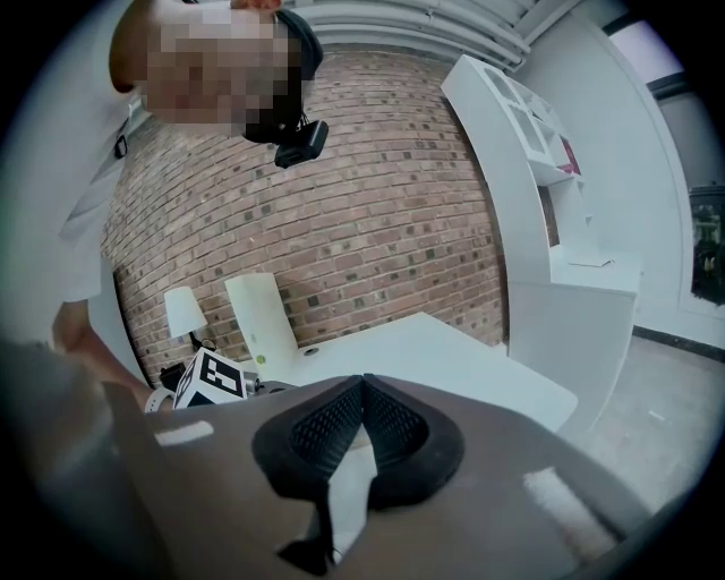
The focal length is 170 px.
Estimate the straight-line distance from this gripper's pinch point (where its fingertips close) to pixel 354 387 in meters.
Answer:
0.01

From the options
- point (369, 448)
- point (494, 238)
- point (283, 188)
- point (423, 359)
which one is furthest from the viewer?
point (494, 238)

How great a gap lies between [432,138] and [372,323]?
3.110 ft

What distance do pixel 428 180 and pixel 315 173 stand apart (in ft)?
1.64

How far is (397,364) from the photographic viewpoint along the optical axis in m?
0.41

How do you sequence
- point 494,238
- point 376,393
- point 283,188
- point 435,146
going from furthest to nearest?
1. point 494,238
2. point 435,146
3. point 283,188
4. point 376,393

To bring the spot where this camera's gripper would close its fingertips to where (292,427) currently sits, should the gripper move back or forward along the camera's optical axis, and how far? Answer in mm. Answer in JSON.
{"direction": "back", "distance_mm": 55}

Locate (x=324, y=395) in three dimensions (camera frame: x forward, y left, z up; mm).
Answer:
(79, 20, -55)

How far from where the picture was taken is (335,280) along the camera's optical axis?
668 mm

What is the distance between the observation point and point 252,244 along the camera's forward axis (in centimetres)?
60.1

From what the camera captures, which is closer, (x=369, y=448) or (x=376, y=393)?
(x=376, y=393)

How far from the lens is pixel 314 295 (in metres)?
0.66

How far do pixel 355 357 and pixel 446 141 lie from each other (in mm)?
1091

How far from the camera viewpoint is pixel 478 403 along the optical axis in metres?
0.06

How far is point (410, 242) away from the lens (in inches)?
27.37

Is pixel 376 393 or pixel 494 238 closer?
pixel 376 393

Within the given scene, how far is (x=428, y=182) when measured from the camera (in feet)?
2.22

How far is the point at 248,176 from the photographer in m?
0.56

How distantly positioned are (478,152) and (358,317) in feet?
3.26

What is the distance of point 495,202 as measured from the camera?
0.65m

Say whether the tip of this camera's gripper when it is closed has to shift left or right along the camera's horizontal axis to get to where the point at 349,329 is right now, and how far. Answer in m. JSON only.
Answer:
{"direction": "left", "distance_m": 0.047}

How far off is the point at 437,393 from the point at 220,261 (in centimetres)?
82.6

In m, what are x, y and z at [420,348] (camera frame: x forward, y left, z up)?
(0.449, -0.162, -0.162)

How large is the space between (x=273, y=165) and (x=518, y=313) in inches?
52.67

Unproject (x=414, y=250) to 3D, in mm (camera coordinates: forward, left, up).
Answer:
(702, -219, 167)

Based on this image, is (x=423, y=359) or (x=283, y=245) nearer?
(x=423, y=359)

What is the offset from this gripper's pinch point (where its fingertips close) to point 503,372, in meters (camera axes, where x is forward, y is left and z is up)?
(0.150, -0.279, -0.106)
